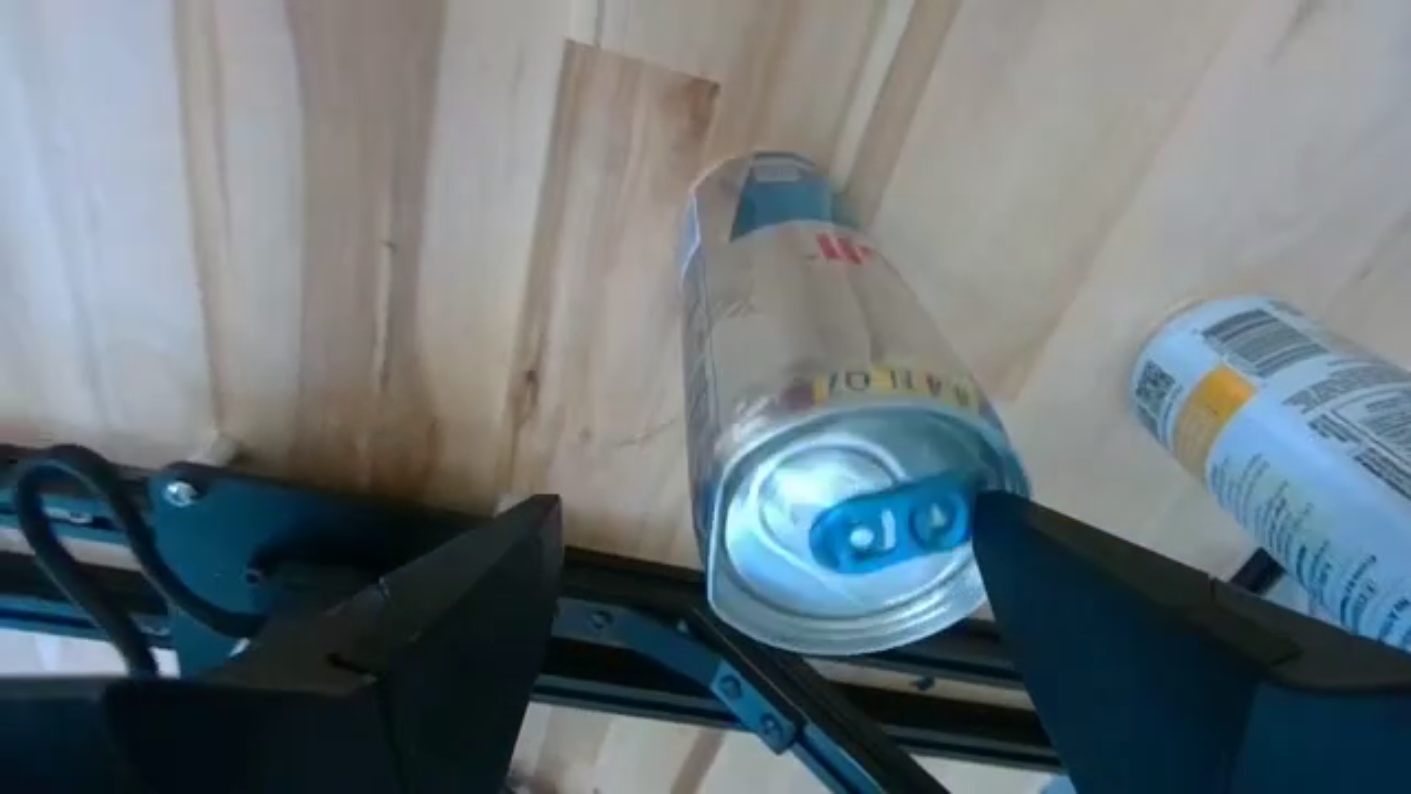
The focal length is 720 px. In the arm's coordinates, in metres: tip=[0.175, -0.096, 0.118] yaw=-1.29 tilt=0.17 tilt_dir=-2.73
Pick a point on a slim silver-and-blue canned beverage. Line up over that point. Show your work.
Slim silver-and-blue canned beverage: pixel (827, 420)
Where the gripper would land: (776, 527)
Error right in the picture: about 0.007 m
Error up in the picture: about 0.019 m
Picture right, in the arm's axes = (cos(yaw), sin(yaw)) = (cos(-1.29), sin(-1.29)) = (0.277, -0.961)
Picture up, in the arm's axes = (-sin(yaw), cos(yaw)) = (0.961, 0.277)
Move = error right * picture right + error up * picture up = 0.007 * (0.277, -0.961) + 0.019 * (0.961, 0.277) = (0.020, -0.001) m
Goal = tip + move = (0.175, -0.096) + (0.020, -0.001) = (0.195, -0.097) m
Distance to move = sqrt(0.020^2 + (-0.001)^2) = 0.02002 m
Lined up before moving (within 0.02 m)? 0.02002 >= 0.02, so no
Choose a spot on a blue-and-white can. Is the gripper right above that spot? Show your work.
Blue-and-white can: pixel (1279, 442)
Where the gripper would land: (776, 527)
Error right in the picture: about 0.144 m
Error up in the picture: about -0.034 m (measured in the arm's xy plane; from this camera angle, the point appears above the landing spot)
Picture right, in the arm's axes = (cos(yaw), sin(yaw)) = (cos(-1.29), sin(-1.29)) = (0.277, -0.961)
Picture up, in the arm's axes = (-sin(yaw), cos(yaw)) = (0.961, 0.277)
Move = error right * picture right + error up * picture up = 0.144 * (0.277, -0.961) + (-0.034) * (0.961, 0.277) = (0.007, -0.148) m
Goal = tip + move = (0.175, -0.096) + (0.007, -0.148) = (0.182, -0.244) m
Distance to move = sqrt(0.007^2 + (-0.148)^2) = 0.148 m
Lined up (within 0.02 m)? 0.148 >= 0.02, so no
